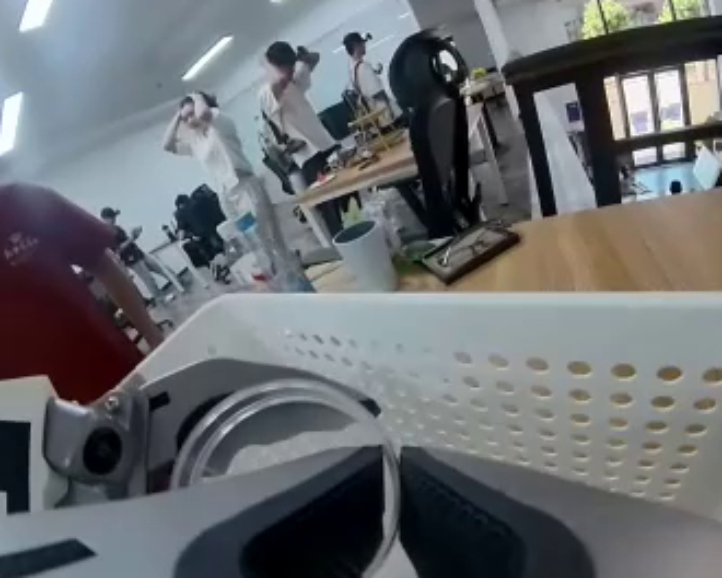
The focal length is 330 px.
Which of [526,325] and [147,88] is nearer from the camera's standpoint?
[526,325]

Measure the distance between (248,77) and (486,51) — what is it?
153.95 inches

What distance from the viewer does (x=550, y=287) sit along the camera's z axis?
39.4 cm

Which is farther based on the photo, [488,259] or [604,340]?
[488,259]

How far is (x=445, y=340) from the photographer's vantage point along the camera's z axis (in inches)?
5.73

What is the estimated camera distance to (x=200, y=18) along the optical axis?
4.172 m

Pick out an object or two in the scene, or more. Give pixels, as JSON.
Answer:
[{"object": "cup", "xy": [257, 430]}]

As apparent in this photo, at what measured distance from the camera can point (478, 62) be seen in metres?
4.165

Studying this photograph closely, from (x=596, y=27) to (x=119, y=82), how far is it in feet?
27.945

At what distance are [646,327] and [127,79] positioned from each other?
23.090ft

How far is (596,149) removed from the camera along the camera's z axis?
59.2 centimetres

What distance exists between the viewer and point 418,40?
65.7 centimetres

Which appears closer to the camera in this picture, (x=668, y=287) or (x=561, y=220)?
(x=668, y=287)

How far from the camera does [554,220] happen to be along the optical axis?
1.672 feet

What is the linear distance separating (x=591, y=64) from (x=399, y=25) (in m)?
4.889

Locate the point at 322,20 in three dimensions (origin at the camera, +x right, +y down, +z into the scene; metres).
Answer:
(-0.653, -4.035, 4.213)

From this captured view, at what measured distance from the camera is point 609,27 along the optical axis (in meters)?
4.160

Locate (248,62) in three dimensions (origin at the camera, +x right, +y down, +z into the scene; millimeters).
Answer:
(-1958, -3786, 4857)
